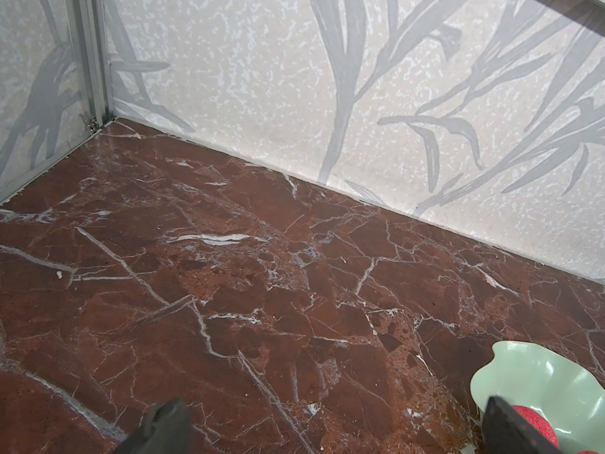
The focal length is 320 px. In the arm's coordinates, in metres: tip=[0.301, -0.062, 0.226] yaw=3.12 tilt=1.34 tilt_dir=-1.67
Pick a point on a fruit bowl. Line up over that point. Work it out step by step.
Fruit bowl: at (539, 381)
Where the gripper would land: below the picture
Offset right in the picture ~ 0.330 m
Offset up in the picture ~ 0.145 m
Picture right, in the arm's axes = (cos(yaw), sin(yaw)) = (cos(3.12), sin(3.12)) = (-1.000, 0.022)
Picture up, in the arm's axes = (-sin(yaw), cos(yaw)) = (-0.022, -1.000)
Move = offset right * picture right + offset up * picture up = 0.330 * (-1.000, 0.022) + 0.145 * (-0.022, -1.000) = (-0.333, -0.138) m
Goal = tip + move = (0.301, -0.062) + (-0.333, -0.138) = (-0.032, -0.200) m
Length of the move = sqrt((-0.333)**2 + (-0.138)**2) = 0.360 m
Lined up already (within 0.02 m)? 0.360 >= 0.02, so no
